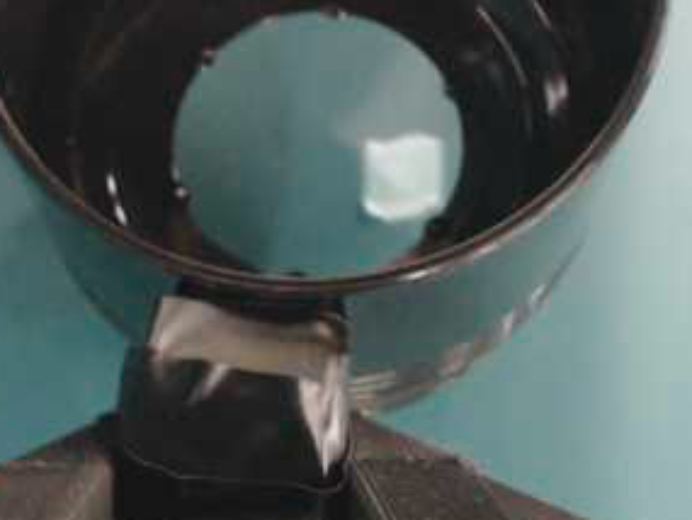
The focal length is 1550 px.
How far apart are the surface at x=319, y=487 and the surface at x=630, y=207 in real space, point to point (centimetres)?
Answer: 12.4 cm.
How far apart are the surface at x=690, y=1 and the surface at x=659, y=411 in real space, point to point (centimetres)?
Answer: 6.9 cm.
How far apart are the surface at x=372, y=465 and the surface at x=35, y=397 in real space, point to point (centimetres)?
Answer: 9.3 cm.
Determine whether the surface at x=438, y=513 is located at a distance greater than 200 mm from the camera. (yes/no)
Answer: No.
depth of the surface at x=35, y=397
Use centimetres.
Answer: 21.9 cm.
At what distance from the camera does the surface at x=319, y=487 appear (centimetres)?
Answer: 12.8 cm.
